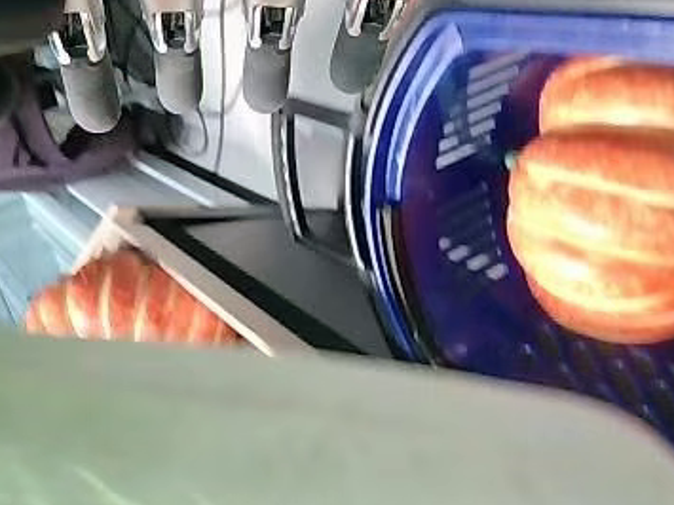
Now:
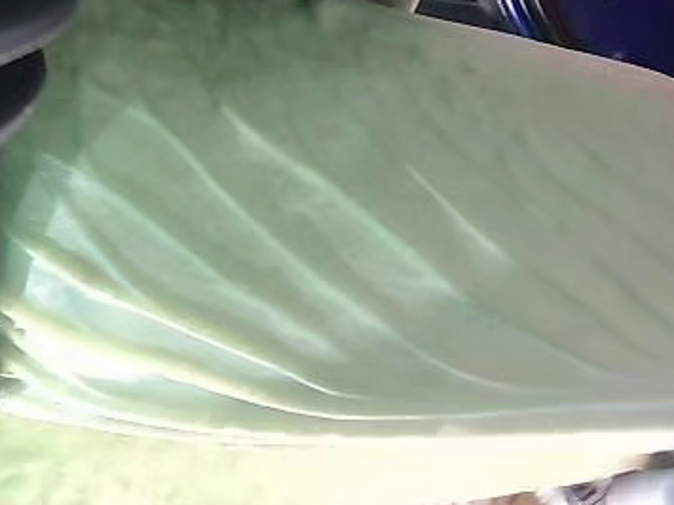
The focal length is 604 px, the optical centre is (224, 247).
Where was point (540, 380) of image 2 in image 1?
out of view
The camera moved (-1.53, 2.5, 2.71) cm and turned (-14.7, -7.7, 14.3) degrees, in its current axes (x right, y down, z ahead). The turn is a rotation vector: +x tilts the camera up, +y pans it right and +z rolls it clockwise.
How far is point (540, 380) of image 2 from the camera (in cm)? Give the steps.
Same point in image 1: out of view, so can't triangulate
Estimated depth ≈ 9.1 cm
